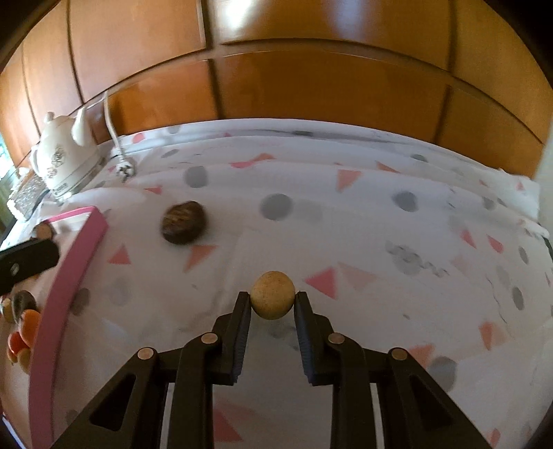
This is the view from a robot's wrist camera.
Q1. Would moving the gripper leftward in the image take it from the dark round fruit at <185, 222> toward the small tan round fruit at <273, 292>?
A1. no

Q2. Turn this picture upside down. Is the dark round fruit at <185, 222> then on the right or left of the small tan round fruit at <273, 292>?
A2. right

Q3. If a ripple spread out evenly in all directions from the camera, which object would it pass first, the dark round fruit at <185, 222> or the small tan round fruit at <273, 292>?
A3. the small tan round fruit

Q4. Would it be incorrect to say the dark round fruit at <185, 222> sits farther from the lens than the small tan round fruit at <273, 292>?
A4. no

